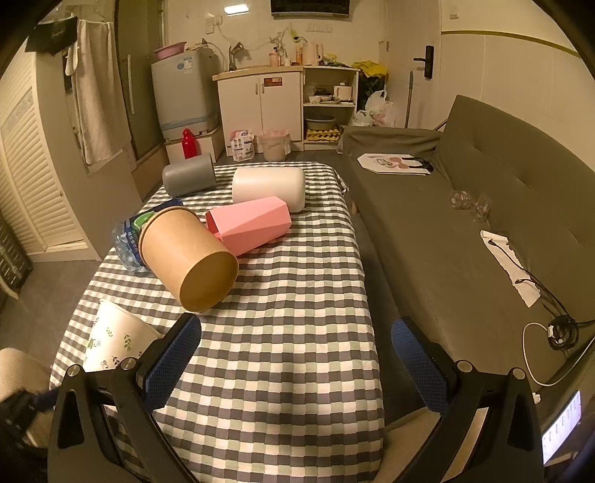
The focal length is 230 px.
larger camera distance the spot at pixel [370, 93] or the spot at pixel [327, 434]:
The spot at pixel [370, 93]
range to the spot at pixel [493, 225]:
62.9 cm
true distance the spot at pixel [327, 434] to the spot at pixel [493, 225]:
90.3 cm
